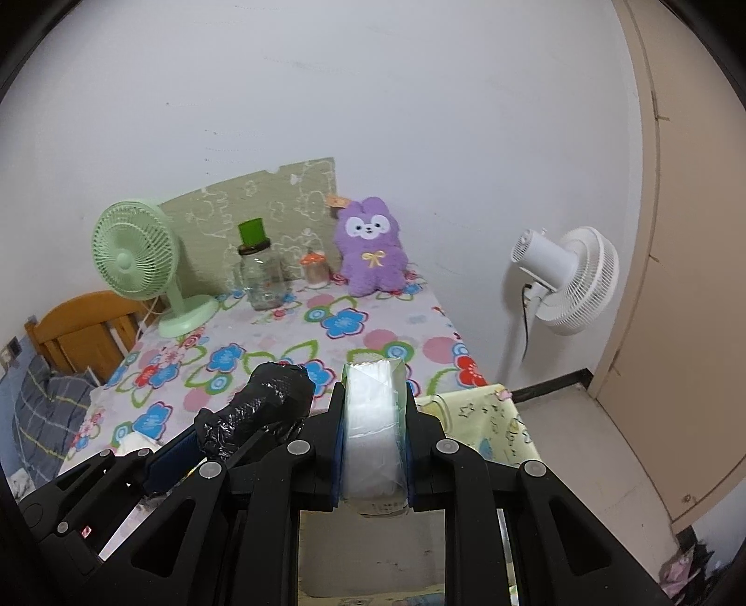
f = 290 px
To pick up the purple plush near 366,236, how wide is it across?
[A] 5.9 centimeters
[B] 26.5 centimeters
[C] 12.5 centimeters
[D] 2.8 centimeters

C

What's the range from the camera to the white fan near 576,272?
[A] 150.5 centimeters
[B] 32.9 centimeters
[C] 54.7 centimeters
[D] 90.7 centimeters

C

